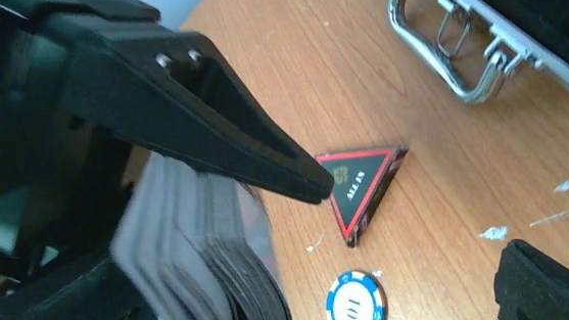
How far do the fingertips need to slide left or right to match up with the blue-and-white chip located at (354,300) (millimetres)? Best guess: 14 millimetres right.
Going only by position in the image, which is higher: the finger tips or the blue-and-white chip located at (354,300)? In the image, the finger tips appear higher than the blue-and-white chip located at (354,300).
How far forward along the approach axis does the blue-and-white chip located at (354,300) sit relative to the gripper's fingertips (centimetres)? It's 8.3 centimetres.
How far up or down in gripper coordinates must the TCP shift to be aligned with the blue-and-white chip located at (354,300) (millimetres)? Go 126 millimetres down.
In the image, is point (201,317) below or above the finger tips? In the image, point (201,317) is below the finger tips.
